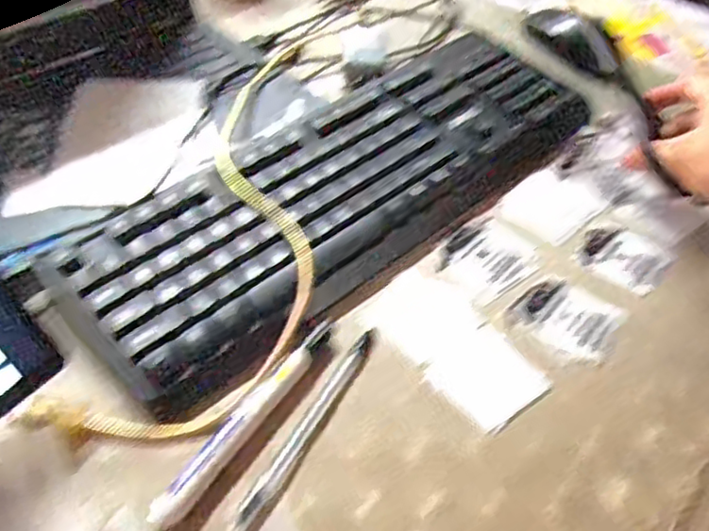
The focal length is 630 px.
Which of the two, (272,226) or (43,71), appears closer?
(272,226)

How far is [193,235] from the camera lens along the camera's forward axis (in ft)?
1.303

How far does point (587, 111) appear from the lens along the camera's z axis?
551 millimetres

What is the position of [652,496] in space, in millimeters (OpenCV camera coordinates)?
(153, 119, 332)

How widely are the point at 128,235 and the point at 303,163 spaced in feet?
0.434

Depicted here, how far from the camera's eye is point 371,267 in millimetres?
406

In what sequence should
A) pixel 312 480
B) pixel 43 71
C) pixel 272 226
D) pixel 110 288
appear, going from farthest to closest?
pixel 43 71 > pixel 272 226 > pixel 110 288 > pixel 312 480

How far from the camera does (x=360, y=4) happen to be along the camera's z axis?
2.217ft

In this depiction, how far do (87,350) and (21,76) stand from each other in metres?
0.286

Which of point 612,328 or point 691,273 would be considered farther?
point 691,273

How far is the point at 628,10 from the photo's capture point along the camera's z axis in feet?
3.140

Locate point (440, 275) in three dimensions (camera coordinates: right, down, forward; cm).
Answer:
(5.7, 0.7, 42.8)

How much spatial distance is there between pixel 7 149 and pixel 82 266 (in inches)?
6.08

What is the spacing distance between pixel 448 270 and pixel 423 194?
57 millimetres

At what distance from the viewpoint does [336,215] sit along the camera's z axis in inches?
16.63

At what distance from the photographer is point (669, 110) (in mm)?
478

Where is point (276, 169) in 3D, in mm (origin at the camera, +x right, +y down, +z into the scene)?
(-55, -67, 441)

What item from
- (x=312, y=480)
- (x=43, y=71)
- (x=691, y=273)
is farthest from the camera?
(x=43, y=71)

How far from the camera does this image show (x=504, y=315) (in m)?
0.408

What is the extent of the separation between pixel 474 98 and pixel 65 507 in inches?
16.44

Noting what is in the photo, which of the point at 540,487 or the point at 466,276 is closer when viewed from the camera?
the point at 540,487

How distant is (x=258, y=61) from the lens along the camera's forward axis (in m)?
0.568

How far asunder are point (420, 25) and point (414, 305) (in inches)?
13.73
